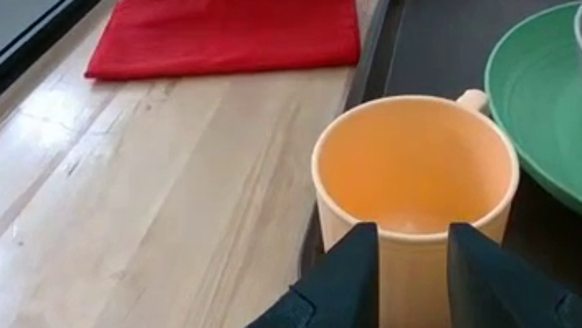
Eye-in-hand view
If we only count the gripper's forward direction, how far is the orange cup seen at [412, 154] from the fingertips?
0.156 metres more.

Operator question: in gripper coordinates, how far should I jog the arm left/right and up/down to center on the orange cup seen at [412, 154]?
You'd move 0.010 metres to the right and 0.034 metres down.

